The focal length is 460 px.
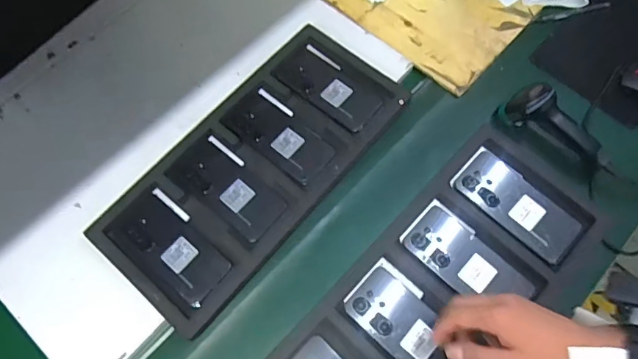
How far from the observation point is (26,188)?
0.726m

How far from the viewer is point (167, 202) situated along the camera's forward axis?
26.37 inches

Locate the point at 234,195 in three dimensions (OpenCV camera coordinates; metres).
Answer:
(-0.124, 0.023, 0.671)

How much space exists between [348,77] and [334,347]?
0.417 metres

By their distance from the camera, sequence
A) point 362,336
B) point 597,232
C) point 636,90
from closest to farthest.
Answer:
point 362,336, point 597,232, point 636,90

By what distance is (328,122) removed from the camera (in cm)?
71.7

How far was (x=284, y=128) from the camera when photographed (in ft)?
2.347

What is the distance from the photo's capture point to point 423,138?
74.0cm

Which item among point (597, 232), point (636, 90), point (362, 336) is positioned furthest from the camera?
point (636, 90)

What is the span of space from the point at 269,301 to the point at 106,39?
0.544 metres

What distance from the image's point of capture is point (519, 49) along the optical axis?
795 millimetres

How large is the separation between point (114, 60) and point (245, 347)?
1.773 ft

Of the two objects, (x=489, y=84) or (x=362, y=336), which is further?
(x=489, y=84)

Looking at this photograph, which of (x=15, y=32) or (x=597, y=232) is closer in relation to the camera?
(x=597, y=232)

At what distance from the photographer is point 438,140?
29.19 inches

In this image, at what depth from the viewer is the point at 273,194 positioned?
66.8 cm

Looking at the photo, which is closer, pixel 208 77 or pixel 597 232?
pixel 597 232

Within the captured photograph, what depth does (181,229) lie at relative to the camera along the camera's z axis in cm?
65.7

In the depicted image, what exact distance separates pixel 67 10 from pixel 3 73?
0.153 meters

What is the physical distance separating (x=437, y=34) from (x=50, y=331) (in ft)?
2.501

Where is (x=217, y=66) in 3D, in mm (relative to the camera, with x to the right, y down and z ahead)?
(-179, -198, 801)

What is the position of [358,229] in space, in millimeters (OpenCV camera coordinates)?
(61, 77, 705)

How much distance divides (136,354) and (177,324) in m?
0.084
